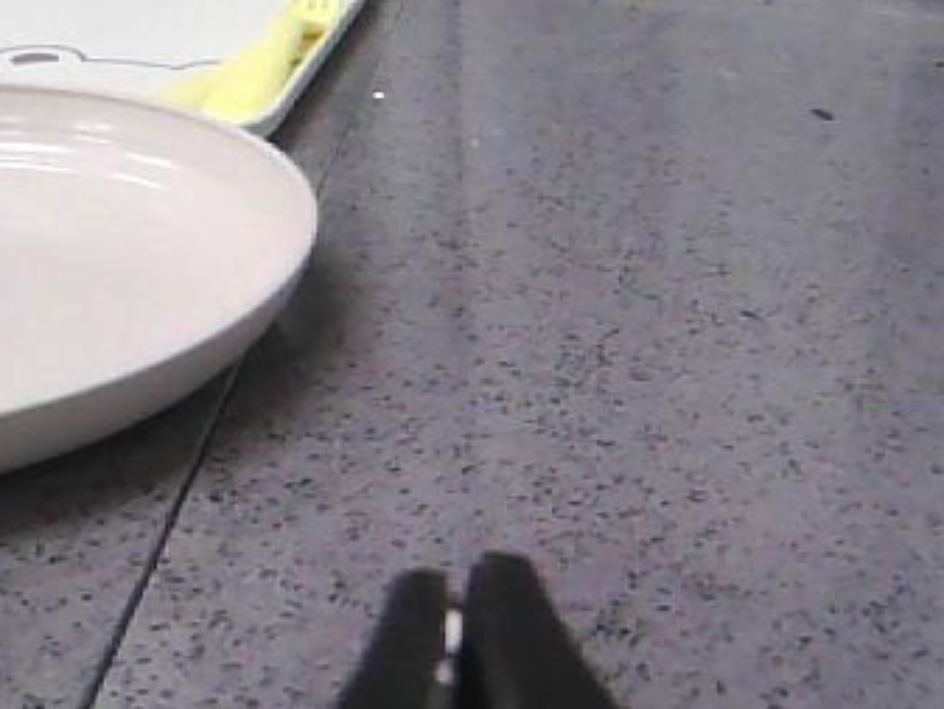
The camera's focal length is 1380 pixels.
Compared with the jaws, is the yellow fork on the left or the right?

Pretty sure it's left.

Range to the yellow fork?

Estimated at 49 cm.

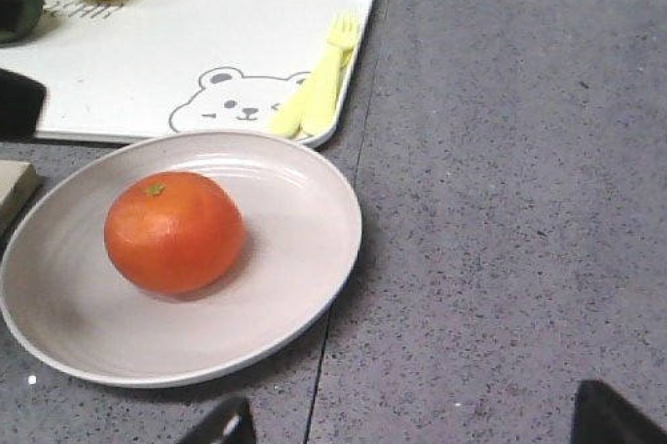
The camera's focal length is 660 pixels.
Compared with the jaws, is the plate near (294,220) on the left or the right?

Pretty sure it's left.

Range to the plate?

Estimated at 42 cm.

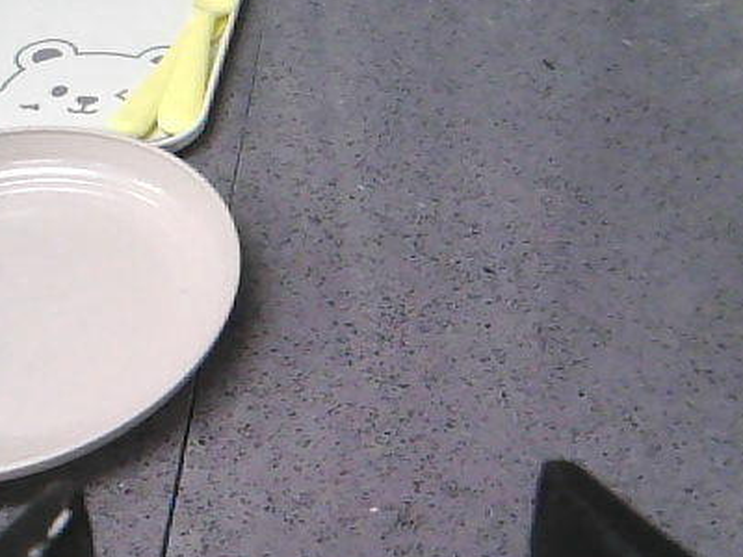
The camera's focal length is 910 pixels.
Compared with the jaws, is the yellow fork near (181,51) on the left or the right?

Pretty sure it's left.

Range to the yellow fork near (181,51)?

Estimated at 52 cm.

